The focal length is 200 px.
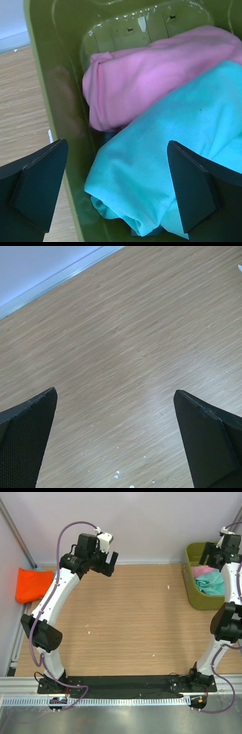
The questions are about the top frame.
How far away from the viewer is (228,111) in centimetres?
20.9

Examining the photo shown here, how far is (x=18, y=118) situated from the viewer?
0.390 m

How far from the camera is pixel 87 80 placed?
0.298 meters

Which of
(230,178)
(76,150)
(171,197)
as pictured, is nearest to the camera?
(230,178)

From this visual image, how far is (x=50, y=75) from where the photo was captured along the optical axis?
22.9 cm

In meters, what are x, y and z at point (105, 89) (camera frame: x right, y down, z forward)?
(-0.023, -0.045, 0.284)

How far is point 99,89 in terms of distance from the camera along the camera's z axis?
0.287 meters

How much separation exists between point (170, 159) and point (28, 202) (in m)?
0.096

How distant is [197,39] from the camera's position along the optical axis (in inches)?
10.98

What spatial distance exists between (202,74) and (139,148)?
4.44 inches

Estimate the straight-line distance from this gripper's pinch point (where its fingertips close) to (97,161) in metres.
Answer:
0.083

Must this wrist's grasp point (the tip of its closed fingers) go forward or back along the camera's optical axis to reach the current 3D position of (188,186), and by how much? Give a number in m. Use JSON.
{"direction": "back", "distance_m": 0.044}

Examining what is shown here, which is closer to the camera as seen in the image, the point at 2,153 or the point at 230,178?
the point at 230,178

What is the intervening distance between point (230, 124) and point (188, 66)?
0.090 metres

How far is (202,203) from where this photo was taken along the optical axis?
88 mm

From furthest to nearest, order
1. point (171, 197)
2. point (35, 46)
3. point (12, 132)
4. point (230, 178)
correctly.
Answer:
1. point (12, 132)
2. point (35, 46)
3. point (171, 197)
4. point (230, 178)

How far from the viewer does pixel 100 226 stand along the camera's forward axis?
0.788 ft

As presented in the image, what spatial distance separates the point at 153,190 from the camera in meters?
0.194

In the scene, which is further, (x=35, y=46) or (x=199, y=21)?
(x=199, y=21)

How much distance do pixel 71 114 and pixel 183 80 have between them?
0.152 m

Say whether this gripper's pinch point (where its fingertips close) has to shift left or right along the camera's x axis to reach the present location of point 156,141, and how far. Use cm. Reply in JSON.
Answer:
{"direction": "right", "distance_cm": 4.1}

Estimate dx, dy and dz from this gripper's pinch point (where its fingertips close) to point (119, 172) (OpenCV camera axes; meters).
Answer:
(0.002, 0.036, 0.057)

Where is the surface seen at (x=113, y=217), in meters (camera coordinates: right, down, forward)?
(-0.010, 0.121, 0.245)

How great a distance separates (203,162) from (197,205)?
2.1cm

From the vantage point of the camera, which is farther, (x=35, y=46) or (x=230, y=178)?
(x=35, y=46)

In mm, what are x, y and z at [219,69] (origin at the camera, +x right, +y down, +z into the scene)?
(110, -58, 221)

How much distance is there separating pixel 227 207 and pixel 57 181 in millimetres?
99
